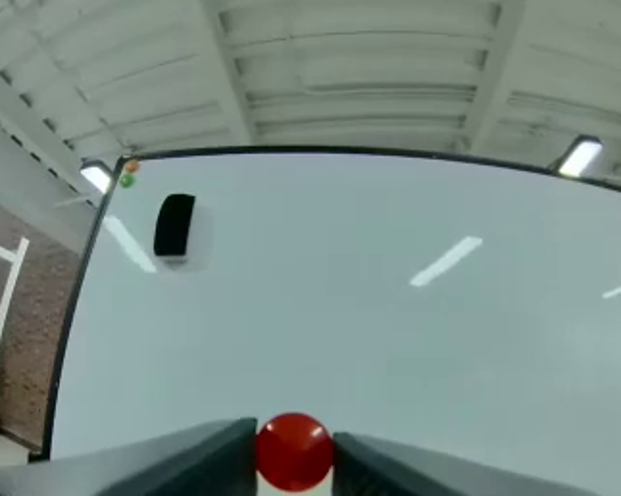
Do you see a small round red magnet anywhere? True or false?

True

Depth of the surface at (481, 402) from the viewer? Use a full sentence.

The photo places the surface at (481, 402) at a depth of 33.5 centimeters.

